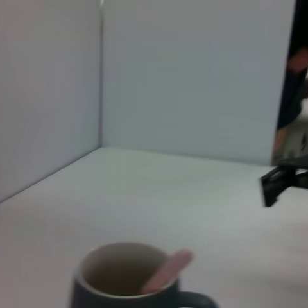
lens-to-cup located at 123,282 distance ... 0.325 m.
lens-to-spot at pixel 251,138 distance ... 0.832 m.
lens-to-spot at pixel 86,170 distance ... 0.808 m.
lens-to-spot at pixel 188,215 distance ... 0.606 m.
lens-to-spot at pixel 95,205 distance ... 0.631 m.
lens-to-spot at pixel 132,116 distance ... 0.899 m.
